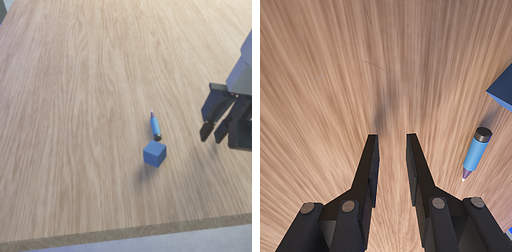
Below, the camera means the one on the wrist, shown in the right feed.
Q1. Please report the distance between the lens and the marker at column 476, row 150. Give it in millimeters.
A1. roughly 145 mm

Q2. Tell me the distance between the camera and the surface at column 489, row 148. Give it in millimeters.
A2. roughly 172 mm

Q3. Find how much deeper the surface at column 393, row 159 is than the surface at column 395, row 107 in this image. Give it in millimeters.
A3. roughly 33 mm

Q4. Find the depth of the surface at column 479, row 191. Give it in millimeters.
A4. roughly 250 mm

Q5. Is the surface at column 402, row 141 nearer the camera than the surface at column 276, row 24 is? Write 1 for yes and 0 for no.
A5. 0

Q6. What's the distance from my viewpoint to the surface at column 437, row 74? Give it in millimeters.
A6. roughly 97 mm

